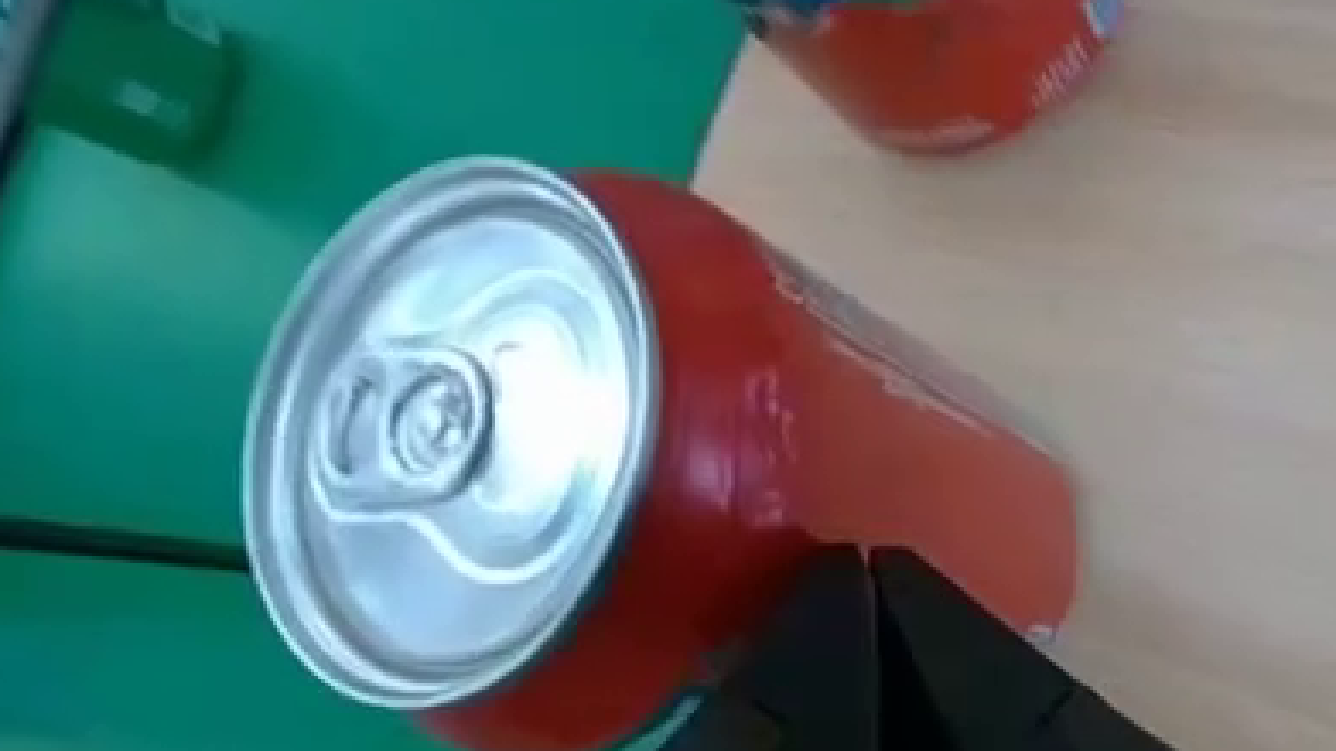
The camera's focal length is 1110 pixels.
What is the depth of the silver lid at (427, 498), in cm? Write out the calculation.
Physical span ≈ 5.5 cm
Opposite edges: (361, 699), (538, 168)
Span in the image = √((538 − 361)² + (699 − 168)²) = 560 px
Distance = focal length × physical span ÷ span in the image = 1110 × 5.5 ÷ 560 = 10.9 cm
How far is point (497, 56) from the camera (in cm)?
37.1
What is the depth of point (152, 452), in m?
0.427
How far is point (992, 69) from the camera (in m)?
0.190
